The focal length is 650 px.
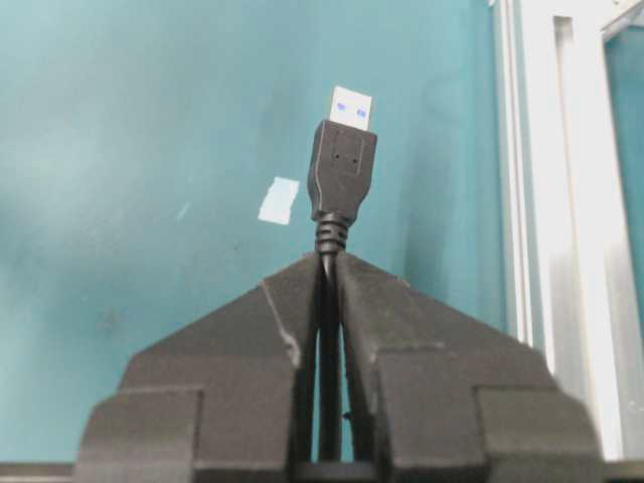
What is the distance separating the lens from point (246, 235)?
21.7 centimetres

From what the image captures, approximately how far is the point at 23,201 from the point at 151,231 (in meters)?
0.043

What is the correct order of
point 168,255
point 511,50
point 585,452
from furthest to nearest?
point 511,50 > point 168,255 > point 585,452

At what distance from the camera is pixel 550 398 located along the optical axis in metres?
0.073

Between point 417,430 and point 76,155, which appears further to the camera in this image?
point 76,155

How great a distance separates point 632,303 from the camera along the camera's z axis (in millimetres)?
195

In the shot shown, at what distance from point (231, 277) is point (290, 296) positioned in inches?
3.88

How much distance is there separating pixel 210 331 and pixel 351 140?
3.44 inches

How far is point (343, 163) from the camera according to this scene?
0.536 ft

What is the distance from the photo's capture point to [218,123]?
0.234m

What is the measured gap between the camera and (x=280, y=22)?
25.5cm

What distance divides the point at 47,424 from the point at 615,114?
0.751ft

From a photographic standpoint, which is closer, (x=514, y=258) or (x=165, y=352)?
(x=165, y=352)

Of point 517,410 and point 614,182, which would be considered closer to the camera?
point 517,410

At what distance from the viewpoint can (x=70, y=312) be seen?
0.201 m

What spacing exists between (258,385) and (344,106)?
0.364 feet

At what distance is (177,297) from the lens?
0.206m

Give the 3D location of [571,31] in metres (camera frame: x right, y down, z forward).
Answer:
(0.091, -0.079, 0.235)

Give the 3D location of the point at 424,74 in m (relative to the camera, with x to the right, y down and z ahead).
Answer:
(0.041, -0.068, 0.252)

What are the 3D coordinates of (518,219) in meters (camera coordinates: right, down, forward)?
(0.067, -0.010, 0.218)

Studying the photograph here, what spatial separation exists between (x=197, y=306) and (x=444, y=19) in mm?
154

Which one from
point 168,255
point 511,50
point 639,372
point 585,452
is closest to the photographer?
point 585,452

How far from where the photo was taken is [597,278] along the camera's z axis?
19.9 cm
